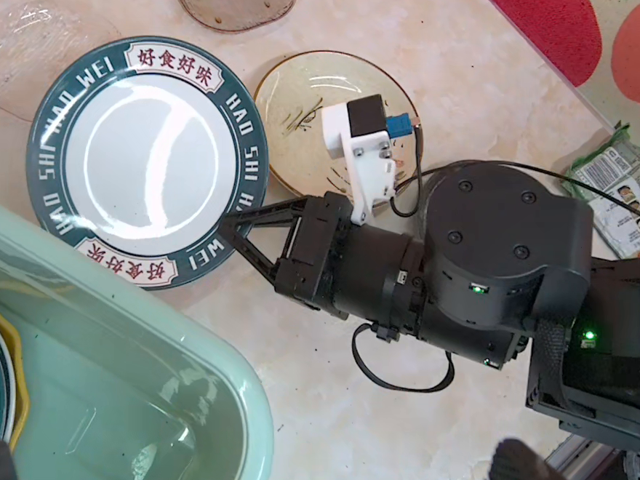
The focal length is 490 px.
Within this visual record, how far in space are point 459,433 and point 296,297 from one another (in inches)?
9.23

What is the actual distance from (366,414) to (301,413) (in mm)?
56

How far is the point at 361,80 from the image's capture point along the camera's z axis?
0.537 metres

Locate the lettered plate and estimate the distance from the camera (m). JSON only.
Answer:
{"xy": [150, 157], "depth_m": 0.365}

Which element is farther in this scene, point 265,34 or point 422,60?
point 422,60

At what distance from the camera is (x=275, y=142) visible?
19.65 inches

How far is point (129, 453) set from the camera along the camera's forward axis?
1.233 ft

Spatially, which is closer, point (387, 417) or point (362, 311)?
point (362, 311)

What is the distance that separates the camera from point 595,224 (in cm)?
55.9

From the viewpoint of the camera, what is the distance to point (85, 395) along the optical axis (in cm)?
38.0

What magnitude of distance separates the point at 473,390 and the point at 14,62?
536 mm

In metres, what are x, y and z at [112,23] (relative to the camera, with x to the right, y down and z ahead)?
(-0.234, -0.227, 0.503)

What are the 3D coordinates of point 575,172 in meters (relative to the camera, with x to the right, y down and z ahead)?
(0.269, -0.072, 0.561)

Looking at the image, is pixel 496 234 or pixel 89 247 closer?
pixel 496 234

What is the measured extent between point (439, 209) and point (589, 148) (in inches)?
17.81

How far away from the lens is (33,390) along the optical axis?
1.217ft

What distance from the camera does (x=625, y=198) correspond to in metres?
0.566

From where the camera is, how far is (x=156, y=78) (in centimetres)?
35.7
